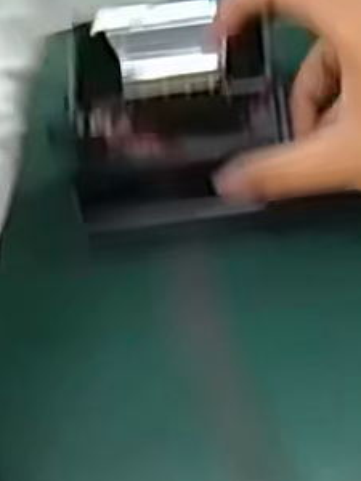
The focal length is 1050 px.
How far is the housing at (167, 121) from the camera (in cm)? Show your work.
Edges: (180, 1), (180, 223)
Real size ≈ 9.3 cm
Size in the image = 223 - 1 = 222 px
Depth = focal length * real size / size in the image = 1050 * 9.3 / 222 = 44.0 cm
